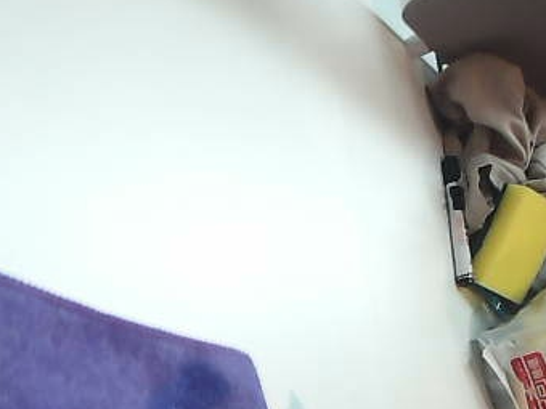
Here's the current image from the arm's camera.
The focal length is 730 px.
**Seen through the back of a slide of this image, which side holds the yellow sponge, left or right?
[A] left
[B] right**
[A] left

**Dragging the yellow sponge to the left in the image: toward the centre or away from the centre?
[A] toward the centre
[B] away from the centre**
[A] toward the centre

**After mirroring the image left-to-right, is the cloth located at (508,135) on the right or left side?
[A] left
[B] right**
[A] left

